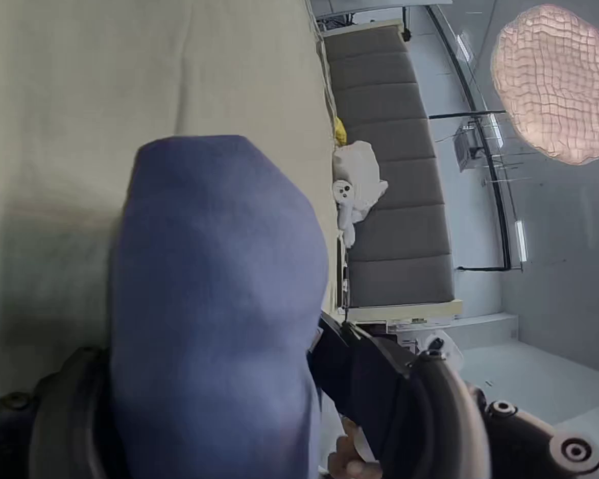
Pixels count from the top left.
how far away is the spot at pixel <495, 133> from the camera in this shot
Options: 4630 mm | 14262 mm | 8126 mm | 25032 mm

4630 mm

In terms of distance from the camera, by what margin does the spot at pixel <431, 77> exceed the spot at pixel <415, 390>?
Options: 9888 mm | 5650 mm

5650 mm

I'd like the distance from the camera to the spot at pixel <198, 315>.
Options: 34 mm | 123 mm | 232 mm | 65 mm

65 mm

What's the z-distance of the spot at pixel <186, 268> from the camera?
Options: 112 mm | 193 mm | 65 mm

65 mm

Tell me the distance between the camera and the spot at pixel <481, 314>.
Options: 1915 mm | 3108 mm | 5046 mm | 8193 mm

5046 mm

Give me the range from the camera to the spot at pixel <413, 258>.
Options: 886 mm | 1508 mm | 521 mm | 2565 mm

886 mm

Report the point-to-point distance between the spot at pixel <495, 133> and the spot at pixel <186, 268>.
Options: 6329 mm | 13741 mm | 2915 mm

6329 mm

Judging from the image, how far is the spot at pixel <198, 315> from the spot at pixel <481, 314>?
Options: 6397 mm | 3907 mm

6397 mm

